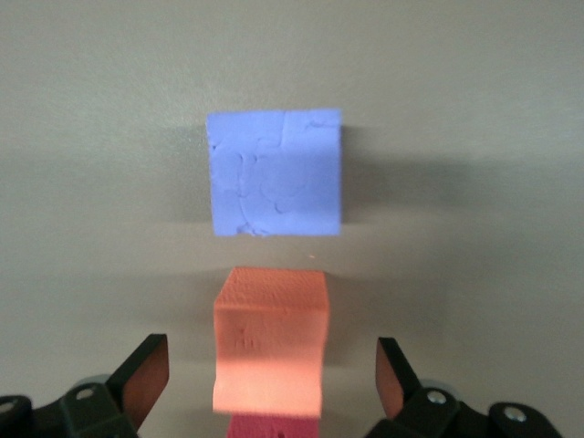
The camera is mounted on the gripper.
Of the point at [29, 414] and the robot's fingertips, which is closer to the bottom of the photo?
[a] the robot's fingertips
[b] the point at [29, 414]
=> b
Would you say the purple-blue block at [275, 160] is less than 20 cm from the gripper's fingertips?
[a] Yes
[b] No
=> a
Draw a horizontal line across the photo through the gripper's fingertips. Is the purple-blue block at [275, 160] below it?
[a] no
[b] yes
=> a
